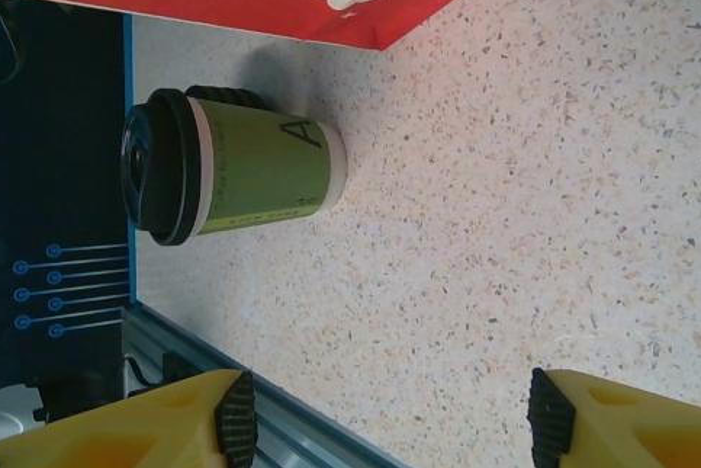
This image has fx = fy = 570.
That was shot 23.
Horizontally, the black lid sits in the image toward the left.
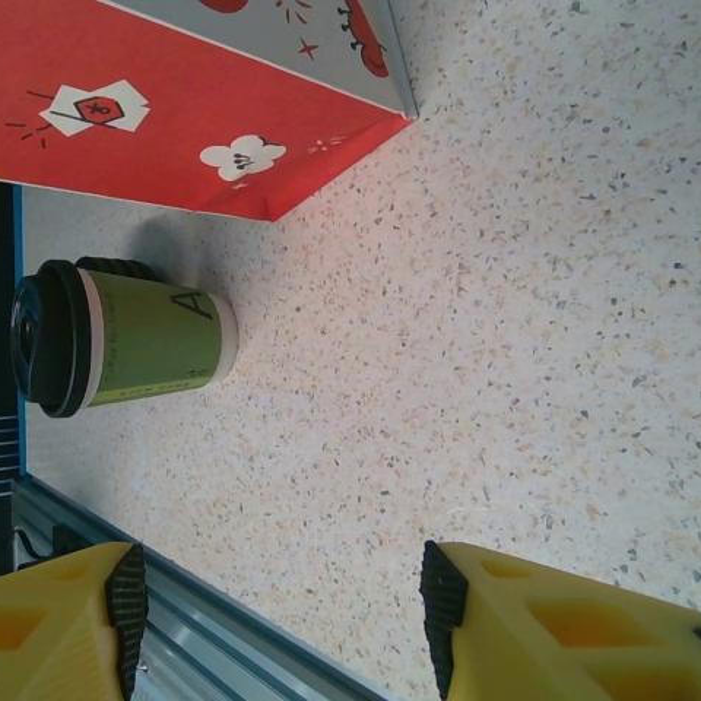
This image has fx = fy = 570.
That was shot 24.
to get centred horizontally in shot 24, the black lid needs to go right.
